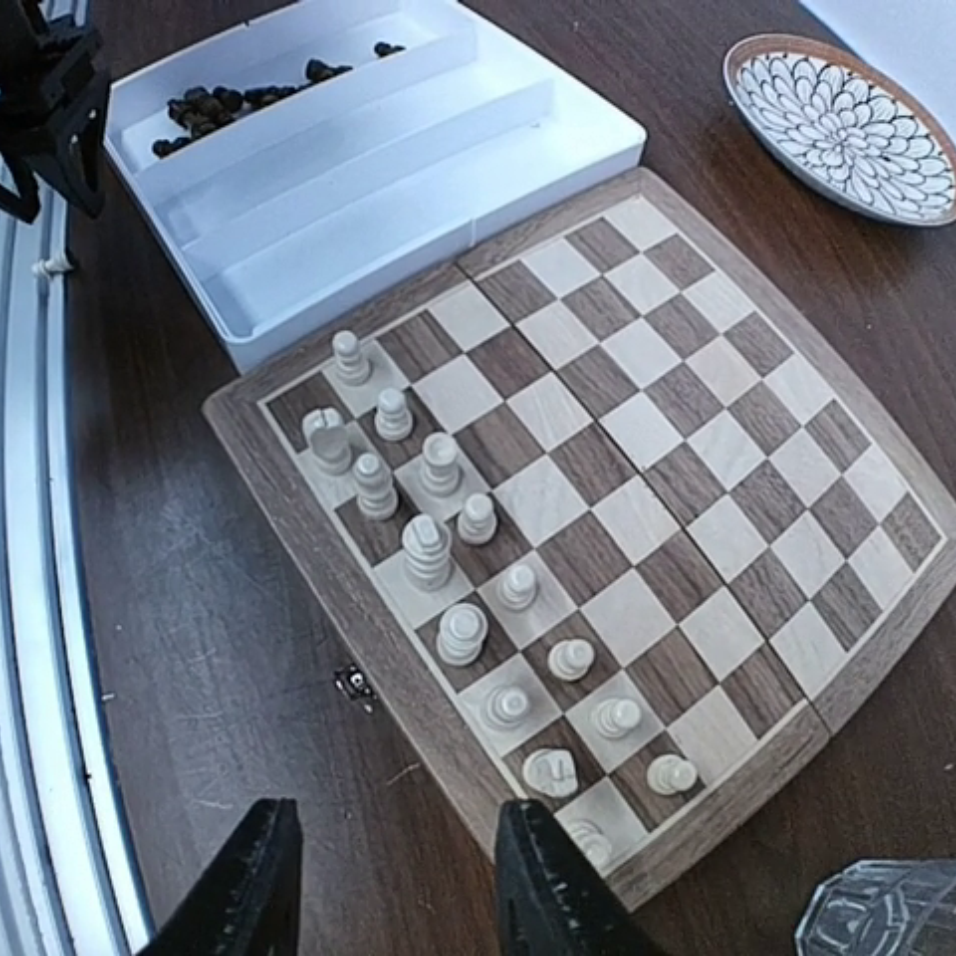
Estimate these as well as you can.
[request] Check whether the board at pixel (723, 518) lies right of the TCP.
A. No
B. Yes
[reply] B. Yes
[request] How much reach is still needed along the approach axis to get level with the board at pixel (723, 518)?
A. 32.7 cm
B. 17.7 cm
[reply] B. 17.7 cm
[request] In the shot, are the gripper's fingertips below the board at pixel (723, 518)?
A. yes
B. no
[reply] A. yes
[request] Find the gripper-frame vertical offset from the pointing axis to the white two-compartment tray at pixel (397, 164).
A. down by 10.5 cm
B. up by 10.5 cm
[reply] B. up by 10.5 cm
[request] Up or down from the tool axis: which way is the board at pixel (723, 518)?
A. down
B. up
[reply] A. down
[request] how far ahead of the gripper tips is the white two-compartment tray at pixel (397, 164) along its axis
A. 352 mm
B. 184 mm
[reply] A. 352 mm
